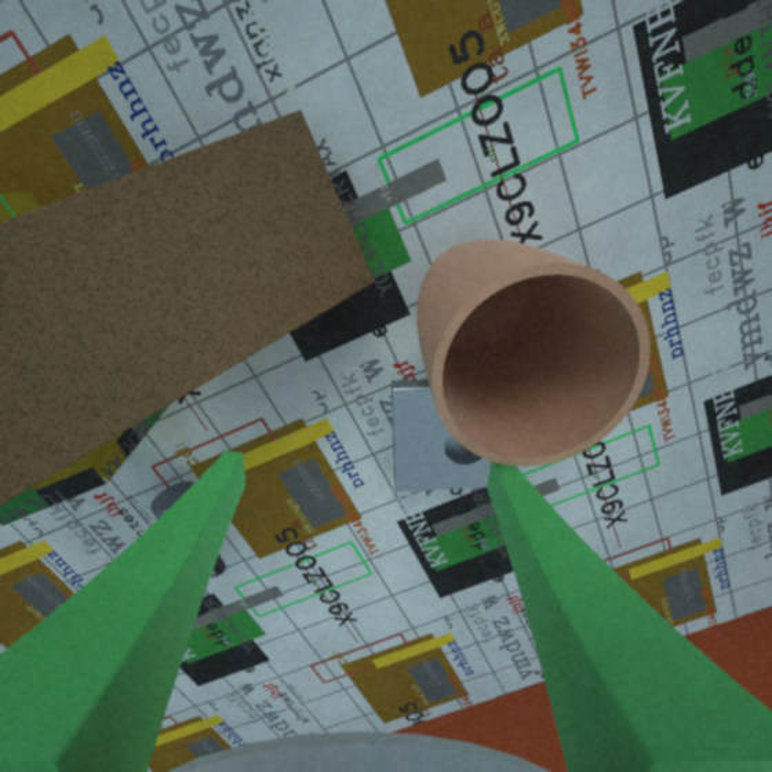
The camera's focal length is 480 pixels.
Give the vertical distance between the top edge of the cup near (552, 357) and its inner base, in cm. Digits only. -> 8.9
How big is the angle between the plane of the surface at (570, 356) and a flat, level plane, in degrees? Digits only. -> 87
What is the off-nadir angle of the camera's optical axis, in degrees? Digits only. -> 25
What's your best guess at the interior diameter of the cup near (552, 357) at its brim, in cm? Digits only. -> 6.0
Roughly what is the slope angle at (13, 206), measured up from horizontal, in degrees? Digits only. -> 90
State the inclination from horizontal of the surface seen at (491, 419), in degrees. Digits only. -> 89
